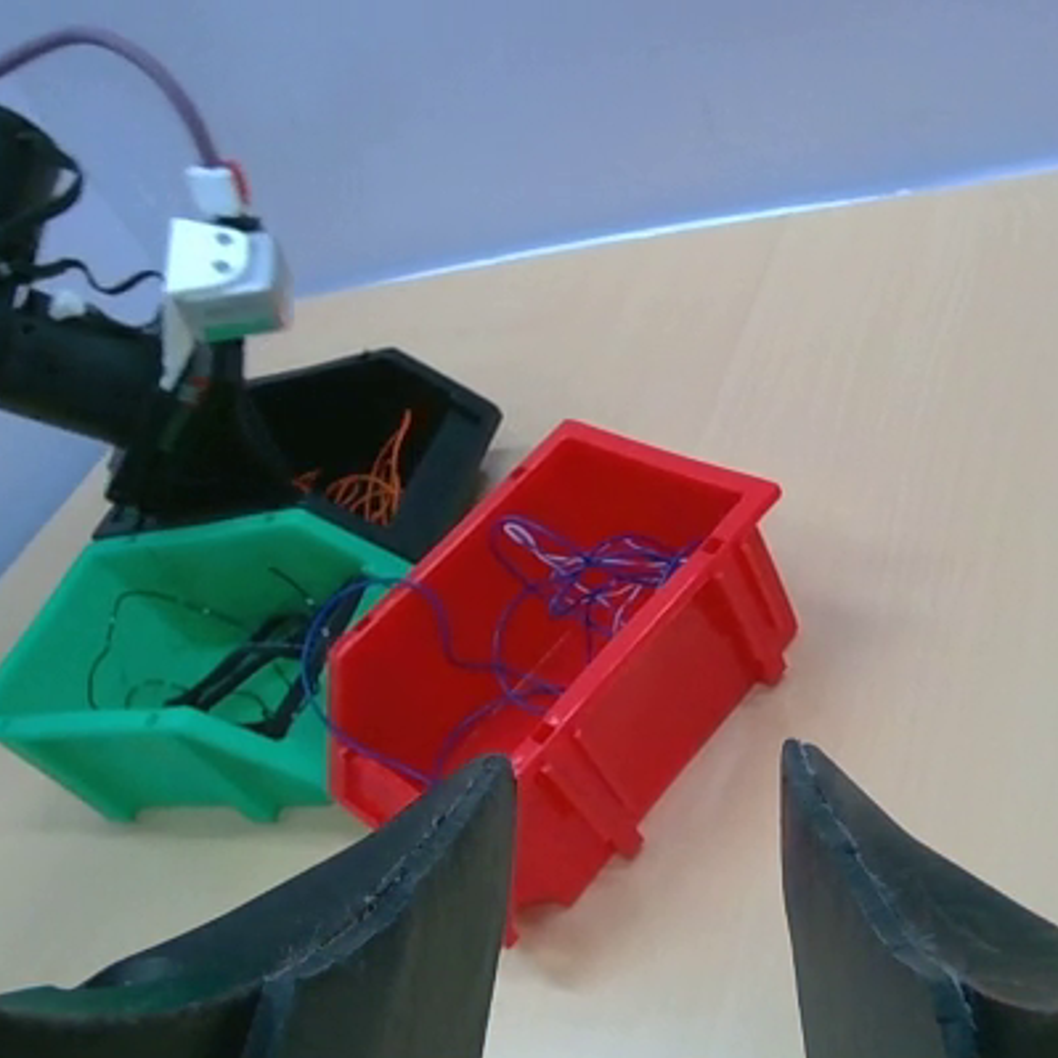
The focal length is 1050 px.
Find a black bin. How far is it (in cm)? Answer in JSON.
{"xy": [332, 417], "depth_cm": 58.1}
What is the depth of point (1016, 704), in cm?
37.0
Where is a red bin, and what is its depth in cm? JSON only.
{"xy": [632, 709], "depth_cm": 36.2}
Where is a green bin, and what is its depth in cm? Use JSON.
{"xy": [149, 611], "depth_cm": 53.1}
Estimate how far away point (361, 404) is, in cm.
56.7
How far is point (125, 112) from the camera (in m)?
0.757
